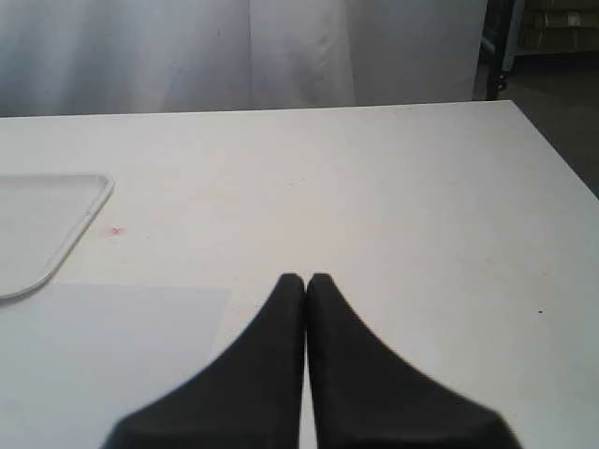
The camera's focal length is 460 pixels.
How far laterally do the gripper fingers have to travel to be aligned with the tray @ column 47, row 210?
=> Left 253 millimeters.
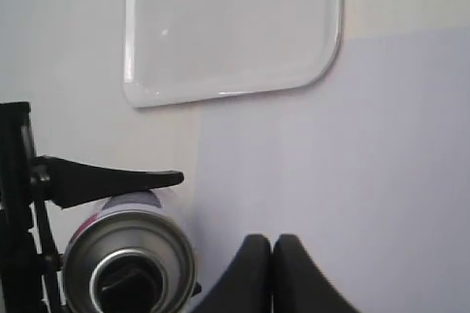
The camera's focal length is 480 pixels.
How far laterally do the gripper fingers have to travel to be aligned with the can?
=> Left 67 millimeters.
